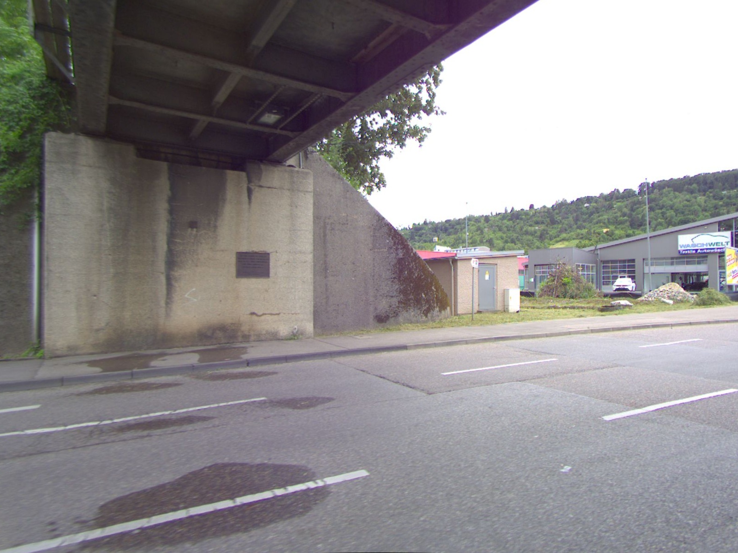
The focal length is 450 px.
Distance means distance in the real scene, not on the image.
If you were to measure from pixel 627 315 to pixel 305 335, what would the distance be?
1215 centimetres

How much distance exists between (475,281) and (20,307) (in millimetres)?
17872

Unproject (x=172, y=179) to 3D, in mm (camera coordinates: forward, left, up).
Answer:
(10459, 4466, 2112)

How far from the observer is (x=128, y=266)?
9.99 m

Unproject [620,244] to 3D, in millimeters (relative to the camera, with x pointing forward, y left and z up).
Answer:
(59999, -33668, 4146)

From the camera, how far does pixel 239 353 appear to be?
9.15 m

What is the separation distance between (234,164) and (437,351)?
709 centimetres

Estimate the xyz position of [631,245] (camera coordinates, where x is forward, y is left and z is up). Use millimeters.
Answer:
(58931, -34535, 3856)

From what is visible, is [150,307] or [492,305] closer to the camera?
[150,307]

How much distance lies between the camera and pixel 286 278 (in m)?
11.9

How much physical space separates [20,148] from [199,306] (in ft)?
15.6

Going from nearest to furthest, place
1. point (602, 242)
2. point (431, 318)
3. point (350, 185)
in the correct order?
1. point (350, 185)
2. point (431, 318)
3. point (602, 242)

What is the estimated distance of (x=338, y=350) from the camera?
989 cm

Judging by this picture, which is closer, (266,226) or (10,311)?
(10,311)

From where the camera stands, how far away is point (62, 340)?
9383 mm

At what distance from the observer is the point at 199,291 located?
35.3 ft

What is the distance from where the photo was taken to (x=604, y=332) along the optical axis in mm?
13117

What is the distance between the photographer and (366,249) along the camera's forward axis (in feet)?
46.2

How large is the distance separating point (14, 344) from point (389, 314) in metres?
9.25

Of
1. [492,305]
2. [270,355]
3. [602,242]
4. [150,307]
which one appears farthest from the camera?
[602,242]

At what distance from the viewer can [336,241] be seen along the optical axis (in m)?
13.5

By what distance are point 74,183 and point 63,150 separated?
2.15ft

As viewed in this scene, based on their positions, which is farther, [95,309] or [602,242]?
[602,242]
